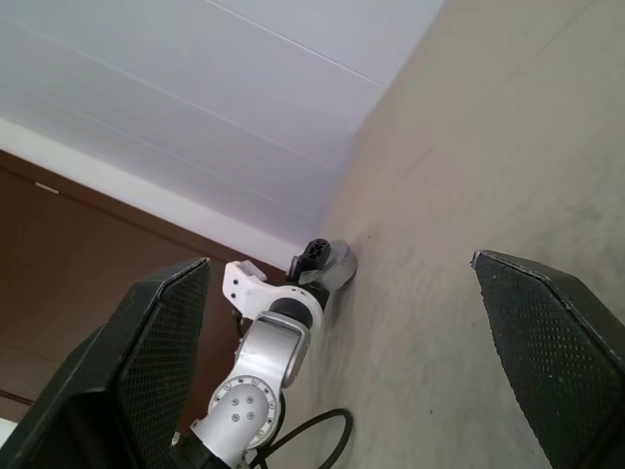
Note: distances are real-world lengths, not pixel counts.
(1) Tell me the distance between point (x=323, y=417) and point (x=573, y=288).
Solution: 309 mm.
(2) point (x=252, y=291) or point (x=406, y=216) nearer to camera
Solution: Point (x=406, y=216).
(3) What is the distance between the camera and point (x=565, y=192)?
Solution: 167 mm.
